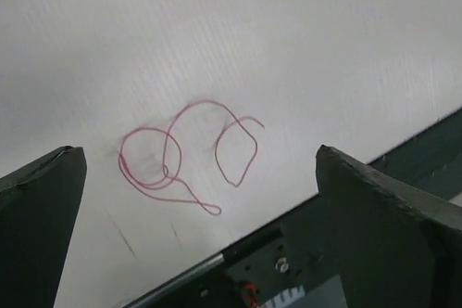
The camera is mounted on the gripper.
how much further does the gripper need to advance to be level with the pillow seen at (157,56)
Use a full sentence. I can't see the pillow here.
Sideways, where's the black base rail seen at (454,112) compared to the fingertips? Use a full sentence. Measured sideways from the fingers, the position of the black base rail seen at (454,112) is 11.4 inches to the right.
